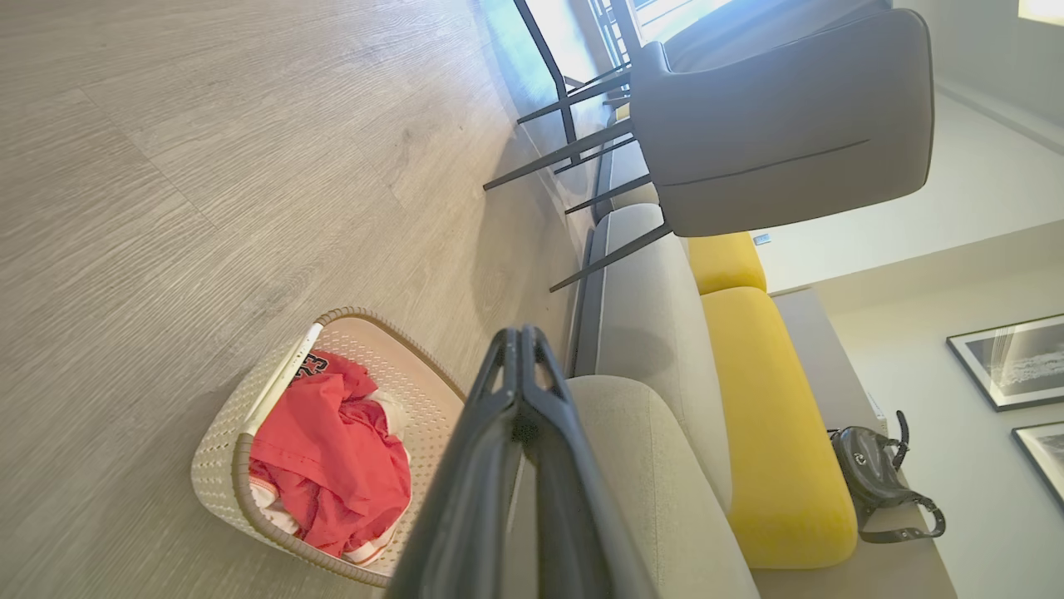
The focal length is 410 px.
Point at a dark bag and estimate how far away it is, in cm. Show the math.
Pixel: (881, 478)
Edge pixels: (872, 430), (906, 541)
Span in pixels = √((906 − 872)² + (541 − 430)²) = 116 px
Actual span ≈ 42.0 cm
Depth = focal length × actual span / span in pixels = 410 × 42.0 / 116 = 148.4 cm
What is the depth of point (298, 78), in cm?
65.3
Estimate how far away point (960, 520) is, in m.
1.424
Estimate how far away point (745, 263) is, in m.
2.122
